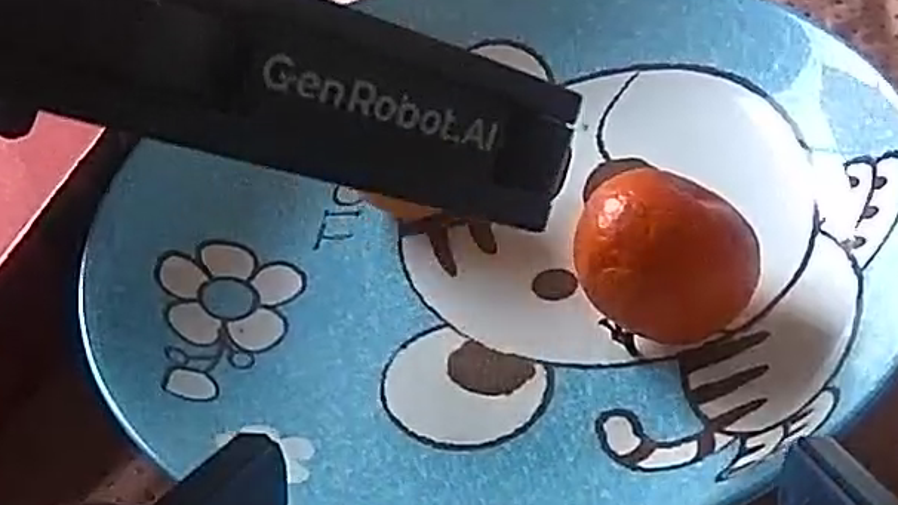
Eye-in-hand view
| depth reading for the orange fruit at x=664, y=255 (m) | 0.24 |
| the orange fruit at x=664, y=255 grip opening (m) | 0.04 |
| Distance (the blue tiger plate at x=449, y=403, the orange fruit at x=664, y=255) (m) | 0.06 |
